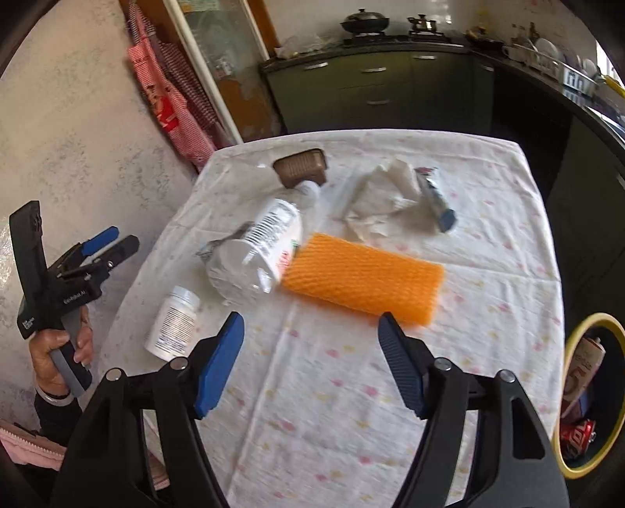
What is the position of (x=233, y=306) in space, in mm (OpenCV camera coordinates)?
(-84, 53, 248)

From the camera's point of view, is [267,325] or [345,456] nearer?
[345,456]

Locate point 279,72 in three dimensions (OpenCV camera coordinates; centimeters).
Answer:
(-18.6, -109.2, 110.5)

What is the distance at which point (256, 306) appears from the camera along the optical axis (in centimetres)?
23.9

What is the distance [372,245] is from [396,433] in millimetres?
180

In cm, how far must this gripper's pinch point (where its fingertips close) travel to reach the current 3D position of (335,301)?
7.7

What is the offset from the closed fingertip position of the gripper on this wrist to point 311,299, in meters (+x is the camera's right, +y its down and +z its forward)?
(0.000, 0.004, 0.098)

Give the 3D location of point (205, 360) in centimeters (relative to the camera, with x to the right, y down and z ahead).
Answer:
(-3.8, 3.8, 7.6)

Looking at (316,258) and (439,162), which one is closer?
(316,258)

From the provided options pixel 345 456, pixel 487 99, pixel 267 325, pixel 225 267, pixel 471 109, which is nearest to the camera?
pixel 345 456

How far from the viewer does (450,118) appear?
1125mm

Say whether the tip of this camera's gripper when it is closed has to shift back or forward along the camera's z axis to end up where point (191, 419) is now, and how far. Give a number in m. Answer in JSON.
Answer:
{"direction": "back", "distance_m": 0.077}

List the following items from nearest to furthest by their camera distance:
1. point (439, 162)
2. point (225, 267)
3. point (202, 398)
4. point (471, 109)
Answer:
point (202, 398)
point (225, 267)
point (439, 162)
point (471, 109)

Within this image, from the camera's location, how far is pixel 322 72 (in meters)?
1.080

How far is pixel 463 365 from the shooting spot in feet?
0.496

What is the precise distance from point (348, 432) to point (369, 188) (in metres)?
0.256

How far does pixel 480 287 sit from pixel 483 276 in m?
0.013

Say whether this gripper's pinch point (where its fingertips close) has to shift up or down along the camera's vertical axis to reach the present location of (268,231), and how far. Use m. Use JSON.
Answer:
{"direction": "up", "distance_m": 0.059}

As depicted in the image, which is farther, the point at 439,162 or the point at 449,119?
the point at 449,119

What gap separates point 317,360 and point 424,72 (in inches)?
58.97

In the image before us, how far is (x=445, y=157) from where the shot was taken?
0.943 feet

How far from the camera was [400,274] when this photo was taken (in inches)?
7.58

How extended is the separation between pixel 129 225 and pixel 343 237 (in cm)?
89.3

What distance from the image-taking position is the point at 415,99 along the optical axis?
109.5cm

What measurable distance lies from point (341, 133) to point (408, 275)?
280mm

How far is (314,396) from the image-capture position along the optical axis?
0.567 feet

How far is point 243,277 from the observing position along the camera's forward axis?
196 millimetres
